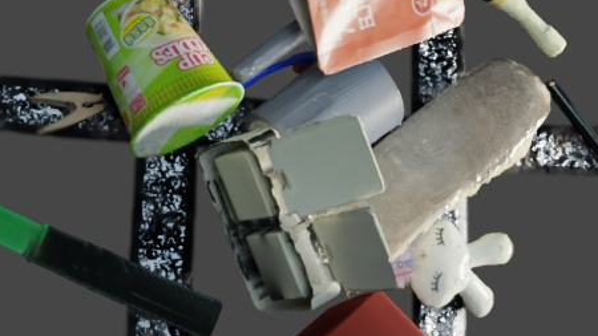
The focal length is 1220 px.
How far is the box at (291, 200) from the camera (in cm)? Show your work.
Edge pixels: (265, 128), (316, 309)
True span across the line of sight ≈ 14.3 cm
Span in the image = sqrt((316 - 265)^2 + (309 - 128)^2) = 188 px
Distance from the camera = focal length * true span / span in the image = 1220 * 14.3 / 188 = 92.8 cm
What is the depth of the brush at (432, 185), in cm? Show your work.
Edge pixels: (531, 70), (332, 271)
True span across the line of sight ≈ 23.8 cm
Span in the image = sqrt((531 - 332)^2 + (271 - 70)^2) = 283 px
Distance from the camera = focal length * true span / span in the image = 1220 * 23.8 / 283 = 102.6 cm
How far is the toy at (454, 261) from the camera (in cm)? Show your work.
Edge pixels: (396, 266), (494, 295)
True span across the line of sight ≈ 8.7 cm
Span in the image = sqrt((494 - 396)^2 + (295 - 266)^2) = 102 px
Distance from the camera = focal length * true span / span in the image = 1220 * 8.7 / 102 = 104.1 cm
